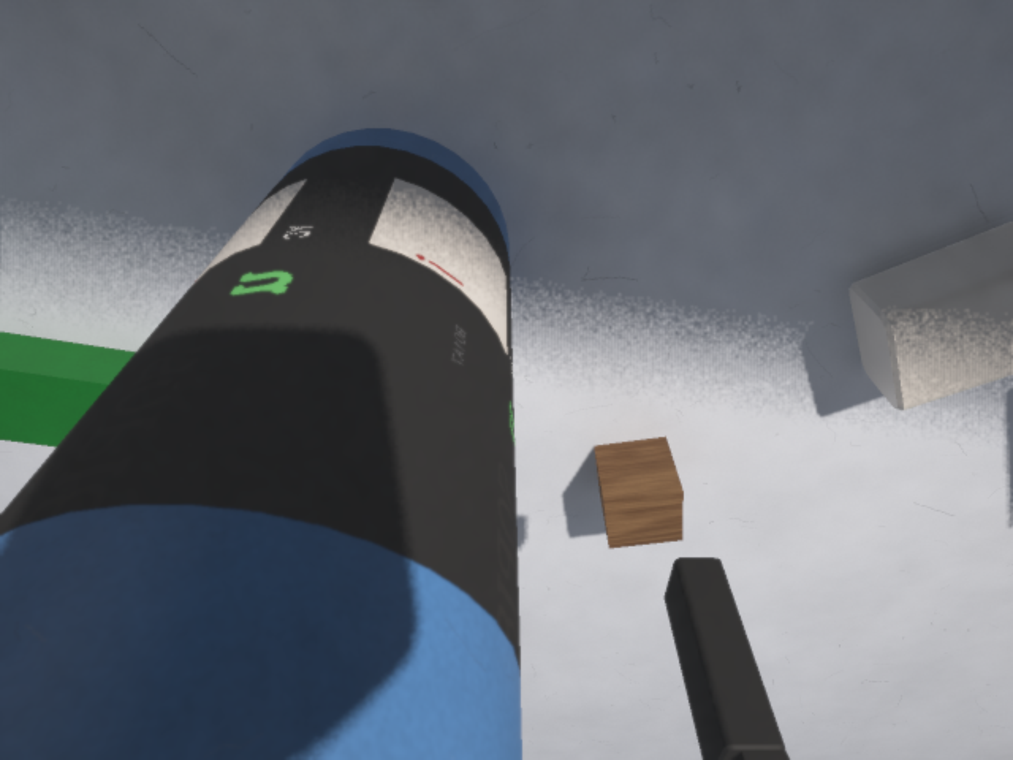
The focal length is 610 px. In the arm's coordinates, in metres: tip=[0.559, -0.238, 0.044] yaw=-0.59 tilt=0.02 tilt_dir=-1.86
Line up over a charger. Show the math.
Charger: at (939, 320)
Spot straight below the gripper: (468, 351)
Offset right in the picture ≈ 0.125 m
Offset up in the picture ≈ 0.029 m
Picture right, in the arm's axes = (cos(yaw), sin(yaw)) = (cos(-0.59), sin(-0.59)) = (0.831, -0.556)
Picture up, in the arm's axes = (-sin(yaw), cos(yaw)) = (0.556, 0.831)
Move = offset right × picture right + offset up × picture up = 0.125 × (0.831, -0.556) + 0.029 × (0.556, 0.831) = (0.120, -0.045) m
Target = tip + move = (0.559, -0.238) + (0.120, -0.045) = (0.679, -0.283) m
Length of the move = √(0.120² + (-0.045)²) = 0.128 m
Lined up to begin with (within 0.02 m)? 0.128 ≥ 0.02, so no
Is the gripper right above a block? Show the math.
Block: at (640, 493)
Spot straight below the gripper: (468, 351)
Offset right in the picture ≈ 0.057 m
Offset up in the picture ≈ -0.039 m
Picture right, in the arm's axes = (cos(yaw), sin(yaw)) = (cos(-0.59), sin(-0.59)) = (0.831, -0.556)
Picture up, in the arm's axes = (-sin(yaw), cos(yaw)) = (0.556, 0.831)
Move = offset right × picture right + offset up × picture up = 0.057 × (0.831, -0.556) + (-0.039) × (0.556, 0.831) = (0.026, -0.064) m
Target = tip + move = (0.559, -0.238) + (0.026, -0.064) = (0.585, -0.302) m
Length of the move = √(0.026² + (-0.064)²) = 0.069 m
Lined up (within 0.02 m)? 0.069 ≥ 0.02, so no
